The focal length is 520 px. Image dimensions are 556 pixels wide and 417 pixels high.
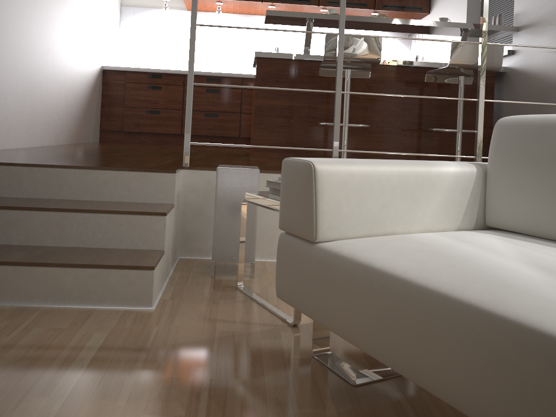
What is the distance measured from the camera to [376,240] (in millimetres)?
1313

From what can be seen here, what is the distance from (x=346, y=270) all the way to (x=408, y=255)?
14cm

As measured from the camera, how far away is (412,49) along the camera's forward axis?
6049mm

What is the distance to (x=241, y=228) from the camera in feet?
7.12

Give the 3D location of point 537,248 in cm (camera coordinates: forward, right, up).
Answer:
(128, 62, -9)

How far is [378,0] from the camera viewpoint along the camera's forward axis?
17.7 feet

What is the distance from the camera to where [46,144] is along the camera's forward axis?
397 centimetres

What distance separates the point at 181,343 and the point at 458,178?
962mm

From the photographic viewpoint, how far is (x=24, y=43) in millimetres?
3365

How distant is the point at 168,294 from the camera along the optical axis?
81.9 inches

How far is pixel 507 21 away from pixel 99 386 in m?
4.14

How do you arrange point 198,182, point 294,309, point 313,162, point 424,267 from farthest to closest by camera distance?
point 198,182, point 294,309, point 313,162, point 424,267

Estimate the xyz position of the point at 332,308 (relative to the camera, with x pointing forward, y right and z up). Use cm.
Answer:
(125, 12, -23)

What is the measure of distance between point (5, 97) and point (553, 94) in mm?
3509

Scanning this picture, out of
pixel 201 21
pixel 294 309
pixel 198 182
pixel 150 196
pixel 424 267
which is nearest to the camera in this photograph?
pixel 424 267

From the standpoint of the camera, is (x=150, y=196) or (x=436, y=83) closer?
(x=150, y=196)

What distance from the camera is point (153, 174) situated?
2340 millimetres

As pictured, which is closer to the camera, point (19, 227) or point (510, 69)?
point (19, 227)

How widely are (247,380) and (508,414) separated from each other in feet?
2.42

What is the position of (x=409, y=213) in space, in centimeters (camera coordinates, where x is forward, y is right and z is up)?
(146, 36, -1)

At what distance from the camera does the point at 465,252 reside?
1.19m

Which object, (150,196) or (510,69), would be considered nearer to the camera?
(150,196)

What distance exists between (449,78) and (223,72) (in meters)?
2.94
